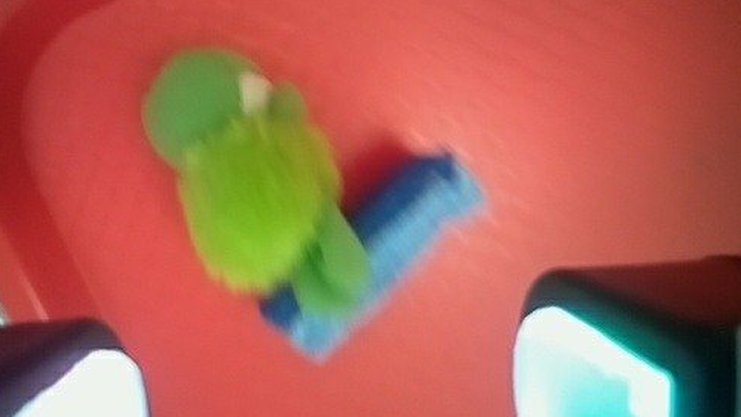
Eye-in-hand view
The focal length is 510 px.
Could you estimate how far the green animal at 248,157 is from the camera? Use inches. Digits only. 4.7
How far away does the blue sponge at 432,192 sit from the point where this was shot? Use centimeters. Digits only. 13.2
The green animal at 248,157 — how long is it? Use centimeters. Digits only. 7.0
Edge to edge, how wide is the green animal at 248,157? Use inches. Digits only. 1.5
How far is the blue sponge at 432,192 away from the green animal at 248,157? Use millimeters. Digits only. 48
